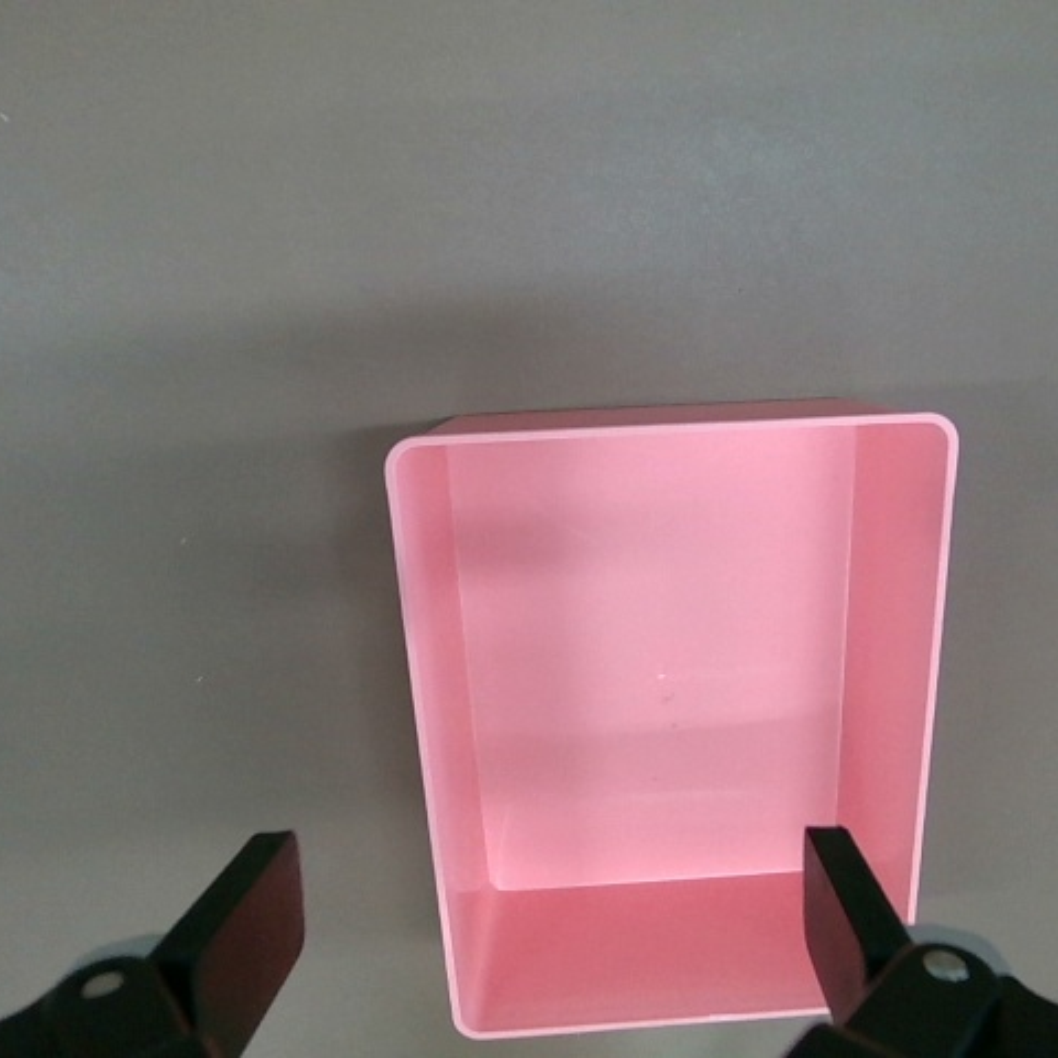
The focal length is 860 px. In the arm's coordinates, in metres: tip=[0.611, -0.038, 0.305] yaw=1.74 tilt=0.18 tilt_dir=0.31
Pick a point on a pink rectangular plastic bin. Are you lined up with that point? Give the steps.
Pink rectangular plastic bin: pixel (675, 607)
Where the gripper would land: (567, 480)
Error right in the picture ≈ 0.058 m
Error up in the picture ≈ -0.075 m
Picture right, in the arm's axes = (cos(yaw), sin(yaw)) = (cos(1.74), sin(1.74)) = (-0.168, 0.986)
Picture up, in the arm's axes = (-sin(yaw), cos(yaw)) = (-0.986, -0.168)
Move = error right × picture right + error up × picture up = 0.058 × (-0.168, 0.986) + (-0.075) × (-0.986, -0.168) = (0.064, 0.070) m
New position = tip + move = (0.611, -0.038) + (0.064, 0.070) = (0.675, 0.032) m
Length of the move = √(0.064² + 0.070²) = 0.095 m
Lined up (within 0.02 m)? 0.095 ≥ 0.02, so no
